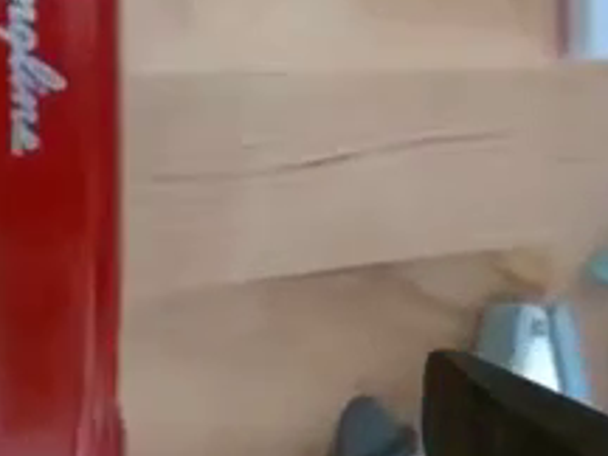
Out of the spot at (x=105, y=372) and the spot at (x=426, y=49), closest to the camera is the spot at (x=105, y=372).
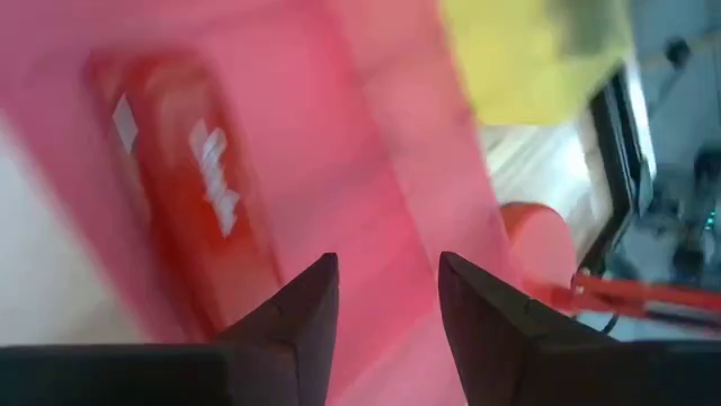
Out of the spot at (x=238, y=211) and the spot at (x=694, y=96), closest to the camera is the spot at (x=238, y=211).
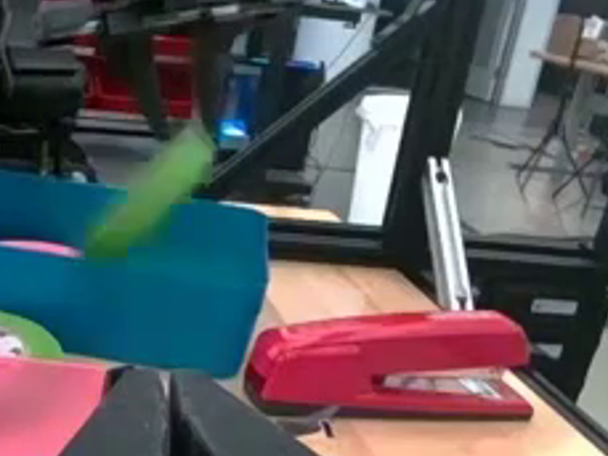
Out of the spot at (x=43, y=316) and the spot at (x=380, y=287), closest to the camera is the spot at (x=43, y=316).
